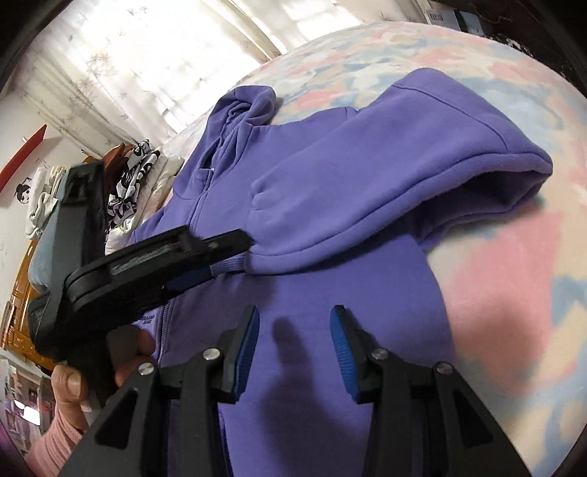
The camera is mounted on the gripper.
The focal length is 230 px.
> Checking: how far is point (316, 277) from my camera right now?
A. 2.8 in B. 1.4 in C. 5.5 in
C.
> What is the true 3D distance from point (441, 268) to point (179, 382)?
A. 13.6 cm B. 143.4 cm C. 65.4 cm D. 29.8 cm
A.
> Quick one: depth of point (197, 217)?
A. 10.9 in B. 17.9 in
A.
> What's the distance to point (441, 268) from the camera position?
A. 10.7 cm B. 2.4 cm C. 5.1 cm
A.
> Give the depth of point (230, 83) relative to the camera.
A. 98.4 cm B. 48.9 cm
A.
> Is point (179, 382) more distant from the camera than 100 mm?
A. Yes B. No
B.
